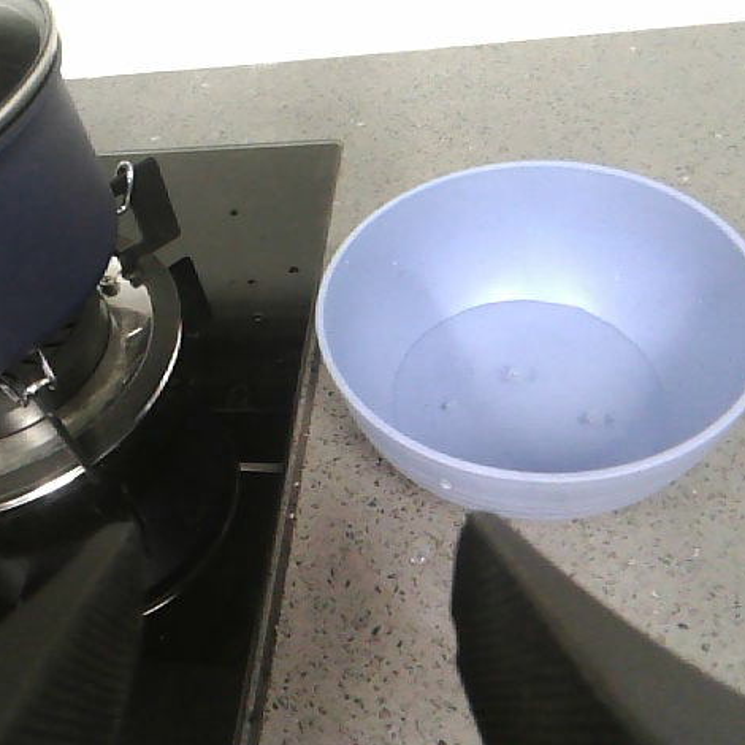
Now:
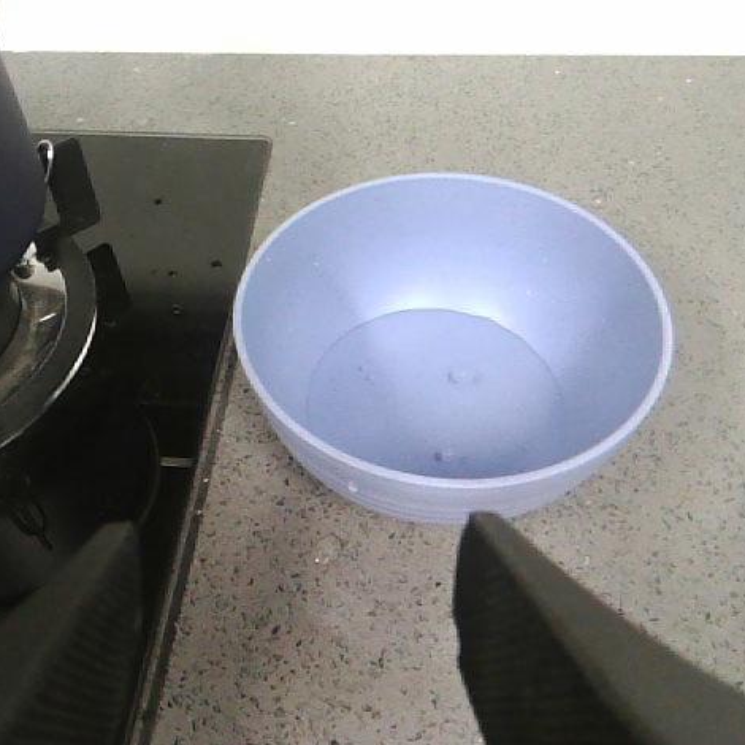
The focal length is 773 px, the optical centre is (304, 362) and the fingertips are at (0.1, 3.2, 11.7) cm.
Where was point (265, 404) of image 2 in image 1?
[352, 406]
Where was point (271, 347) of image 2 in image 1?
[355, 349]
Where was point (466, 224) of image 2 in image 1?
[547, 212]
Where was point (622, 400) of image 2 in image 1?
[725, 384]
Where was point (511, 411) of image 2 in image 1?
[606, 401]
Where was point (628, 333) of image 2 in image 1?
[728, 314]
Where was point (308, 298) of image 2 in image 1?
[388, 298]
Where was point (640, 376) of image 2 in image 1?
[744, 358]
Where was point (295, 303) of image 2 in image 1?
[376, 303]
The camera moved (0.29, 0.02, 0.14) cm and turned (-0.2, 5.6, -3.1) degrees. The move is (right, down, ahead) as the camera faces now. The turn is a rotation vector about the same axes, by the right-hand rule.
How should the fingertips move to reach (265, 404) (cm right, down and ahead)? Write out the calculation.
In image 1: (352, 406)
Lens distortion: small
Corrected for the turn = (352, 406) rotated by (0.2, -5.6, 3.1) degrees = (274, 404)
Shift in x = 274 - 265 = 9 px, too small to triangulate
Depth ~ 24.7 cm
Right of the camera = (x - centre x) * depth / focal length = (265 - 304) * 24.7 / 773 = -1.2 cm
Down from the camera = (y - centre y) * depth / focal length = (404 - 362) * 24.7 / 773 = 1.3 cm
Offset = (right, down, depth) - fingertips = (-1.2, 1.3, 24.7) - (0.1, 3.2, 11.7) = (-1.3, -1.9, 13.0) cm
Between the fingers? no
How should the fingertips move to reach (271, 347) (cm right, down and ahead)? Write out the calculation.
In image 1: (355, 349)
Lens distortion: small
Corrected for the turn = (355, 349) rotated by (0.2, -5.6, 3.1) degrees = (280, 347)
Shift in x = 280 - 271 = 9 px, too small to triangulate
Depth ~ 29.8 cm
Right of the camera = (x - centre x) * depth / focal length = (271 - 304) * 29.8 / 773 = -1.3 cm
Down from the camera = (y - centre y) * depth / focal length = (347 - 362) * 29.8 / 773 = -0.6 cm
Offset = (right, down, depth) - fingertips = (-1.3, -0.6, 29.8) - (0.1, 3.2, 11.7) = (-1.4, -3.8, 18.1) cm
Between the fingers? no
